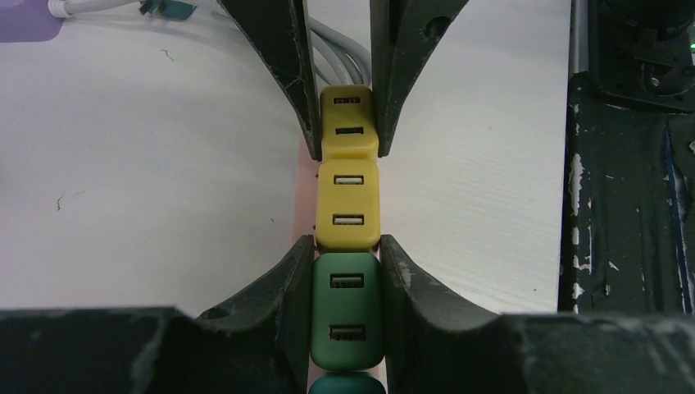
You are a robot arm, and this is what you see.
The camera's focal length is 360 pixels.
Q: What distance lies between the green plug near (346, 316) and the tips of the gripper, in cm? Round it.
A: 4
